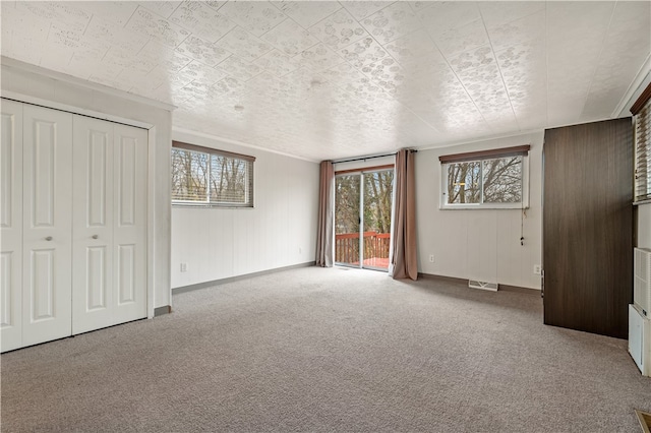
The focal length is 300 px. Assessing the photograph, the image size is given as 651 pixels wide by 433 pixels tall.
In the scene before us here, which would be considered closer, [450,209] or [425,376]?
[425,376]

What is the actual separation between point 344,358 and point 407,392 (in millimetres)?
582

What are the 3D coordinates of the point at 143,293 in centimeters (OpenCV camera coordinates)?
(-194, 82, 315)

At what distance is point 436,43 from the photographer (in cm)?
208

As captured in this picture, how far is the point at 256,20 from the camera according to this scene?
6.10 ft

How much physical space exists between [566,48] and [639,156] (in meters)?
1.33

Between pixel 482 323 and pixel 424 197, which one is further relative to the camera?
pixel 424 197

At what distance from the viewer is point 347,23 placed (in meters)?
1.88

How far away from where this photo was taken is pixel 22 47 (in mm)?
2143

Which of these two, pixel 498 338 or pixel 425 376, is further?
pixel 498 338

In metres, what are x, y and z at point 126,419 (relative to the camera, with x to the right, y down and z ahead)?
(-1.08, 1.11, 1.61)

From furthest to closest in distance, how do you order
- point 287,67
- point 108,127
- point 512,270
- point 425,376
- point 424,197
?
point 424,197 → point 512,270 → point 108,127 → point 287,67 → point 425,376

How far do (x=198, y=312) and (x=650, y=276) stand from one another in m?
4.05

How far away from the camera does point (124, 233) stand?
9.86 feet

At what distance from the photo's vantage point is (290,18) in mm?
1833

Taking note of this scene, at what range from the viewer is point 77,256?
2709 mm

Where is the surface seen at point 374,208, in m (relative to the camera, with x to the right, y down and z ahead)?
(1.01, -0.16, 6.02)

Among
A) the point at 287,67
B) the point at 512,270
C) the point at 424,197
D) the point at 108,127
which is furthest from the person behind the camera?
the point at 424,197

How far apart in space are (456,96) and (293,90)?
64.6 inches

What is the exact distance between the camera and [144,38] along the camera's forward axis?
205 centimetres

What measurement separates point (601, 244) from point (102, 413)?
13.4 feet

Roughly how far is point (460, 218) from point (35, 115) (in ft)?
17.4

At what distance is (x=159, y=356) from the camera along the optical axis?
7.63ft
